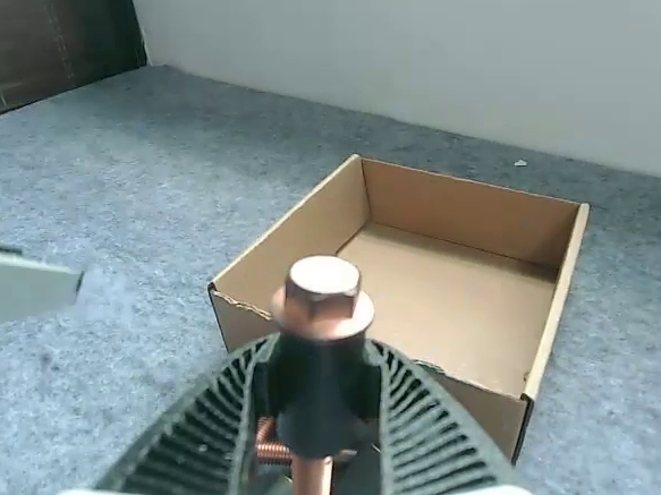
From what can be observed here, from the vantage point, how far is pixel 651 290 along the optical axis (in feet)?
0.978

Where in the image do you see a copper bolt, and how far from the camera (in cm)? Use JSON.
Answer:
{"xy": [322, 295], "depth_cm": 10.0}

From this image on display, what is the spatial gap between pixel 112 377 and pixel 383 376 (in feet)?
0.695

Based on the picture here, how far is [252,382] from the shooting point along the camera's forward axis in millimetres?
105

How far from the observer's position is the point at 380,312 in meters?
0.297

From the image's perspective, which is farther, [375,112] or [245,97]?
[245,97]

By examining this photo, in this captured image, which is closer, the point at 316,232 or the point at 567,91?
the point at 316,232

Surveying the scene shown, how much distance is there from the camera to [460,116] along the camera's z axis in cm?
47.7

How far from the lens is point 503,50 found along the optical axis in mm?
424

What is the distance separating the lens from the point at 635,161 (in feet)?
1.330

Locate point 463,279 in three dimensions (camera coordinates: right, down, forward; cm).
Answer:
(8.3, 2.0, 31.5)

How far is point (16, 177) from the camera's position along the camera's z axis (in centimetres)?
47.5

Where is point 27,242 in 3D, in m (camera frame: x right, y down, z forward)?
(-0.221, -0.003, 0.385)

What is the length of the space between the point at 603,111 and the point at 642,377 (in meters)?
0.239

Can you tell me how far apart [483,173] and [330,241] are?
169mm

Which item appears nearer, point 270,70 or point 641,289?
point 641,289

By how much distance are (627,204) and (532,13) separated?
0.544 ft

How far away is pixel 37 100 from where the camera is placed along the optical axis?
2.102ft

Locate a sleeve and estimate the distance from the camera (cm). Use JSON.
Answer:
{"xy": [318, 407], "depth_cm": 11.1}
